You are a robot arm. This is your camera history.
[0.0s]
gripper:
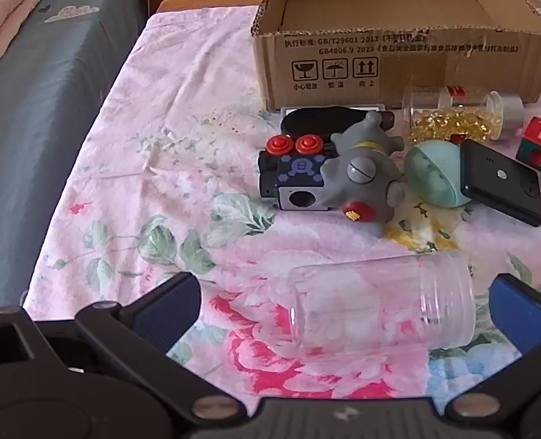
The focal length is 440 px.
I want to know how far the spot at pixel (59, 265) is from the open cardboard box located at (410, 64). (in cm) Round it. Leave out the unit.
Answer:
31
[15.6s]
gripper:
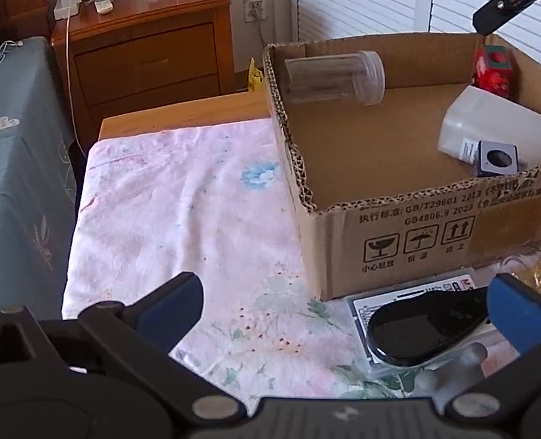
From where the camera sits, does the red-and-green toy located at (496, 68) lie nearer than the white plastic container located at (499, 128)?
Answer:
Nope
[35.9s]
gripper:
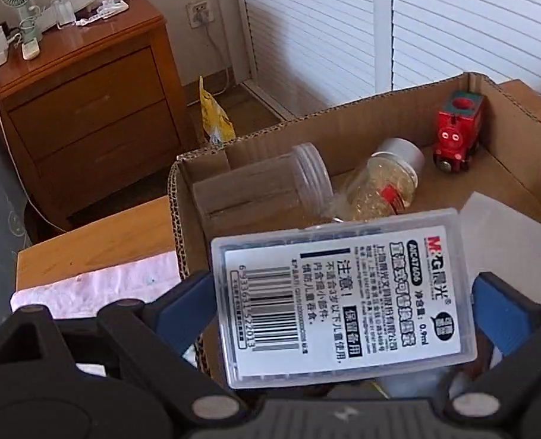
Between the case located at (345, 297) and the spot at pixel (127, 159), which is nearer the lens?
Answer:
case located at (345, 297)
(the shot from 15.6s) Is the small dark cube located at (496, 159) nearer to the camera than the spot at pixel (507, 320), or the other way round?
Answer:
spot at pixel (507, 320)
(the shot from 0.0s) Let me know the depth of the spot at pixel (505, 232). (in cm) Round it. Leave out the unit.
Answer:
27
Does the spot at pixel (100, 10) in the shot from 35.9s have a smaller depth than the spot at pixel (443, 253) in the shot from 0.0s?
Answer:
Nope
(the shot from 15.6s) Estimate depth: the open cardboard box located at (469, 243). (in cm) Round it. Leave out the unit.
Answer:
25
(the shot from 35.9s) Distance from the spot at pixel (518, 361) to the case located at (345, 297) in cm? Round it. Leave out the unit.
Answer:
8
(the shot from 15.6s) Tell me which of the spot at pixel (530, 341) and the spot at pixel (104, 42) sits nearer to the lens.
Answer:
spot at pixel (530, 341)
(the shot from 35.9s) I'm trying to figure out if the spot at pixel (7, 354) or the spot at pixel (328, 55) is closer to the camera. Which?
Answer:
spot at pixel (7, 354)
